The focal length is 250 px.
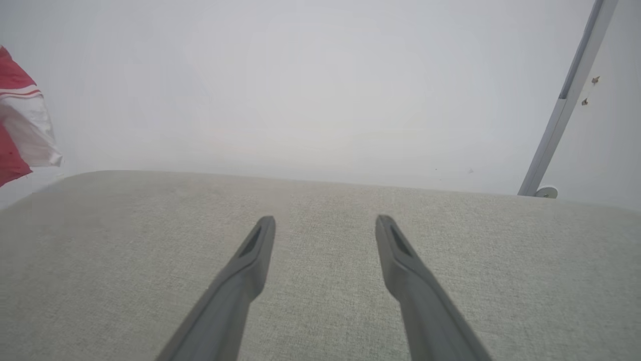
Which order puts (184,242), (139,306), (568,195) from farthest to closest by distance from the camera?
1. (568,195)
2. (184,242)
3. (139,306)

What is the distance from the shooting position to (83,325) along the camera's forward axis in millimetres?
215

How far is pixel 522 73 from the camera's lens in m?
0.388

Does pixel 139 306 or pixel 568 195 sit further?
pixel 568 195

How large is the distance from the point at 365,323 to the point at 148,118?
25.30 inches

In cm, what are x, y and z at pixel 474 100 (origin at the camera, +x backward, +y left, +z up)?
(-42.2, -26.8, 13.8)

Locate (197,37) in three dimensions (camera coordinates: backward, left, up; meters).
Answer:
(-0.465, 0.233, 0.272)

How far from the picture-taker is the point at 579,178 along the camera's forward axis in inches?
18.53

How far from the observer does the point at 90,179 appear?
1.605 feet

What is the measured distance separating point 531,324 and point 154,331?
0.307 m

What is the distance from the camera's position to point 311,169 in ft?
1.830

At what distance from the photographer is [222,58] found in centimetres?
47.5

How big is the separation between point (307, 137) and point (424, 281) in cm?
46.7

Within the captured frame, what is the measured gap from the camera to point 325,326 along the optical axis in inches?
7.74

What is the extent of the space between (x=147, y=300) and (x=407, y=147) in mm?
460

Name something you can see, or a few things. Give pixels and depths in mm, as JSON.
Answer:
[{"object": "slanted metal pole", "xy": [566, 101], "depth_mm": 411}]

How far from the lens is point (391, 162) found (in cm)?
51.1

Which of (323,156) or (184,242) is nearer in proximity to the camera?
(184,242)
